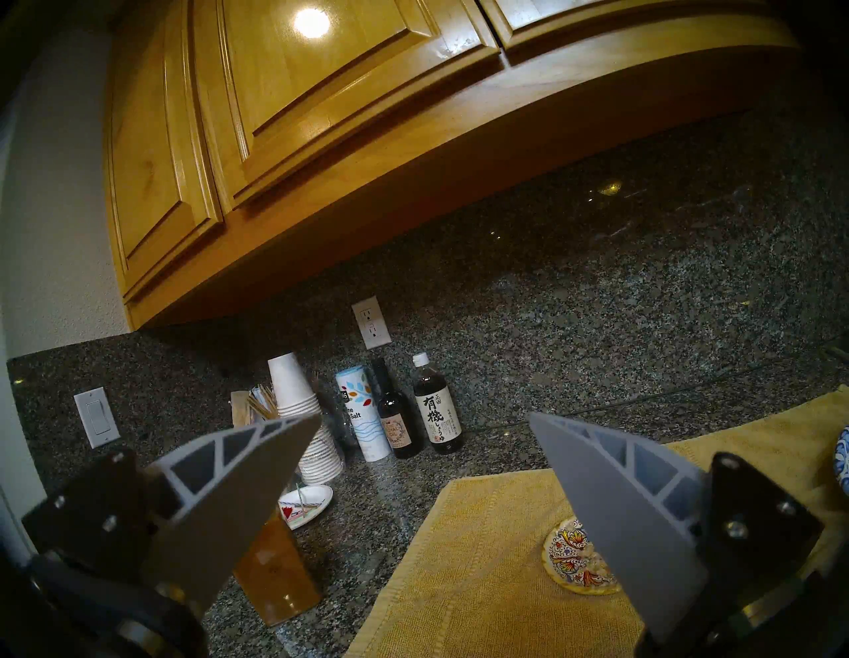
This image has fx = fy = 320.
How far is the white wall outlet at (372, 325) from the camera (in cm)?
74.0
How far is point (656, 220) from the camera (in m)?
0.508
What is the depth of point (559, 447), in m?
0.093
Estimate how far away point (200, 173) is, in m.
0.460
